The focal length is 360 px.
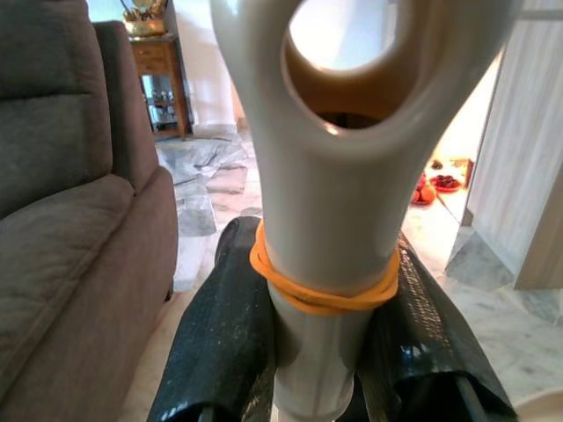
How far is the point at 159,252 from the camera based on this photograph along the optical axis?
0.95 meters

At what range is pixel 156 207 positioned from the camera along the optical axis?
3.017 feet

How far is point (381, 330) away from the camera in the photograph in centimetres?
6.4

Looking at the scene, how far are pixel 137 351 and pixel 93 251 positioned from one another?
32.2 cm

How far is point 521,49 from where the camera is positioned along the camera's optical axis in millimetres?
1091

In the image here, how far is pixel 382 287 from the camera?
6.1 cm

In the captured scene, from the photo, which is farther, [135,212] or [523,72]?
[523,72]

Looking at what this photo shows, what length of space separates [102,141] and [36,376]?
528 mm

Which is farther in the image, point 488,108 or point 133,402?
point 488,108

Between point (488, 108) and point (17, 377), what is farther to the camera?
point (488, 108)

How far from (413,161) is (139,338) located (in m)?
0.93

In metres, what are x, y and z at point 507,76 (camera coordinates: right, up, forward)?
(0.722, 0.431, 1.162)

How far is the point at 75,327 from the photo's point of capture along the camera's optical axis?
549mm

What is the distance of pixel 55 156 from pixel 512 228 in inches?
52.16

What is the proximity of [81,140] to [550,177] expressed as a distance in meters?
1.20

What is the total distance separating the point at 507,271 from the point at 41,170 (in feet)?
4.59

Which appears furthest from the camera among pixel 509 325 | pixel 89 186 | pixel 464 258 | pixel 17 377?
pixel 464 258

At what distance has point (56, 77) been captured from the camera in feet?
2.61

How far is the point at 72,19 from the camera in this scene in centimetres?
79.1

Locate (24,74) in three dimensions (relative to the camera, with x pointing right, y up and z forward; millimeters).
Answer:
(-573, 296, 789)

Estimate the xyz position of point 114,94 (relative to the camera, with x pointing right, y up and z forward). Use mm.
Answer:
(-399, 269, 842)

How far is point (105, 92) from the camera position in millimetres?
823

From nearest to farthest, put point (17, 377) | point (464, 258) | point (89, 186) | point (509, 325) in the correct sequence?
1. point (17, 377)
2. point (89, 186)
3. point (509, 325)
4. point (464, 258)
